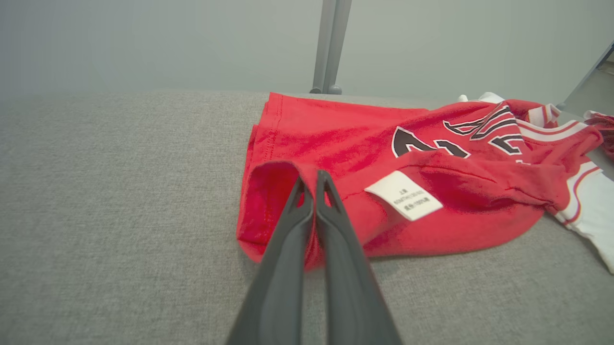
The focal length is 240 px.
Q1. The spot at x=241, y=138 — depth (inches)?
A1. Depth: 9.2 inches.

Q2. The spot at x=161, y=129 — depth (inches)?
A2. Depth: 9.2 inches.

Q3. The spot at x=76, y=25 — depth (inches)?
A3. Depth: 18.9 inches.

